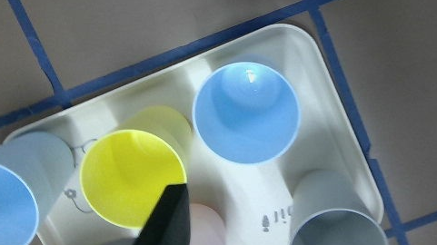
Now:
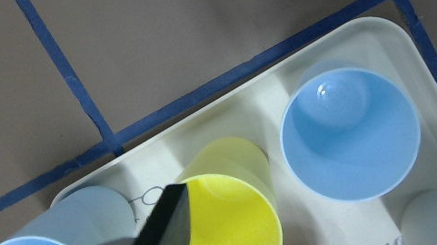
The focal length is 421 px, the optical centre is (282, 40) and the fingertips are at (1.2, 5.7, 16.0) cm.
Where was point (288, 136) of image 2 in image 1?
[203, 109]
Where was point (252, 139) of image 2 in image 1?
[180, 109]
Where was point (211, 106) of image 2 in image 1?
[148, 78]
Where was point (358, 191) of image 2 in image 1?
[250, 158]
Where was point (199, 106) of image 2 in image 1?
[138, 77]
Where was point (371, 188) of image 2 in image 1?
[260, 156]
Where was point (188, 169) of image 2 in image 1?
[121, 125]
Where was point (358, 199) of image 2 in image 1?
[248, 163]
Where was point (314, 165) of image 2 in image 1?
[221, 135]
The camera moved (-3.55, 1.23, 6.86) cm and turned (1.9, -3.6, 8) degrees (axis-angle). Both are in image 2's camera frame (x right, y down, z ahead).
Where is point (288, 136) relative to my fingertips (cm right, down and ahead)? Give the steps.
Same point in image 1: (203, 109)
Lens distortion: small
Without the rotation = (203, 109) rotated by (-1.9, 3.6, -8) degrees = (241, 131)
Parallax in x = 241 − 288 = -47 px
Pixels from centre = 241 − 282 = -41 px
Depth = (focal length × move right − pixels from centre × move ahead) / parallax = (421 × (-3.55) − (-41) × 6.86) / (-47) = (-1494.55 − (-281.26)) / (-47) = -1213.29 / (-47) = 25.8 cm
Right of the camera = (x − centre x) × depth / focal length = (288 − 282) × 25.8 / 421 = 0.4 cm
Down from the camera = (y − centre y) × depth / focal length = (136 − 40) × 25.8 / 421 = 5.9 cm
From the fingertips = (right, down, depth) − fingertips = (0.4, 5.9, 25.8) − (1.2, 5.7, 16.0) = (-0.8, 0.2, 9.8) cm
Would closing now pinch that exact spot? no
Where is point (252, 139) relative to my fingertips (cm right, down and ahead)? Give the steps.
Same point in image 1: (180, 109)
Lens distortion: small
Without the rotation = (180, 109) rotated by (-1.9, 3.6, -8) degrees = (218, 134)
Parallax in x = 218 − 252 = -34 px
Pixels from centre = 218 − 282 = -64 px
Depth = (focal length × move right − pixels from centre × move ahead) / parallax = (421 × (-3.55) − (-64) × 6.86) / (-34) = (-1494.55 − (-439.04)) / (-34) = -1055.51 / (-34) = 31.0 cm
Right of the camera = (x − centre x) × depth / focal length = (252 − 282) × 31.0 / 421 = -2.2 cm
Down from the camera = (y − centre y) × depth / focal length = (139 − 40) × 31.0 / 421 = 7.3 cm
From the fingertips = (right, down, depth) − fingertips = (-2.2, 7.3, 31.0) − (1.2, 5.7, 16.0) = (-3.4, 1.6, 15.0) cm
Would closing now pinch that exact spot? no
